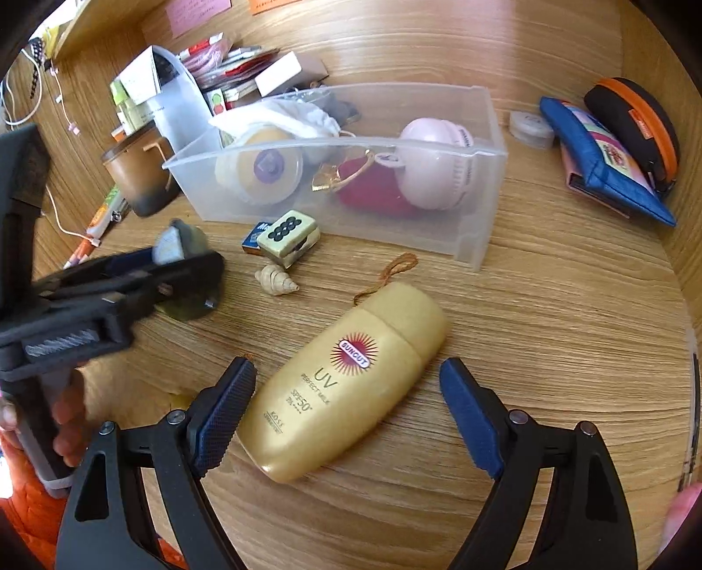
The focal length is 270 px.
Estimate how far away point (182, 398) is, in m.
0.12
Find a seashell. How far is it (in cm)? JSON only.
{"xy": [276, 280], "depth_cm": 15.6}
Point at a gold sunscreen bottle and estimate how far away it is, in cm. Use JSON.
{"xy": [346, 376], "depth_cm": 10.1}
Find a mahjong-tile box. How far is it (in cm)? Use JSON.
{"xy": [288, 234], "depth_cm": 16.4}
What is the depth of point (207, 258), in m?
0.13
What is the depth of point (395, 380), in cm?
10.2
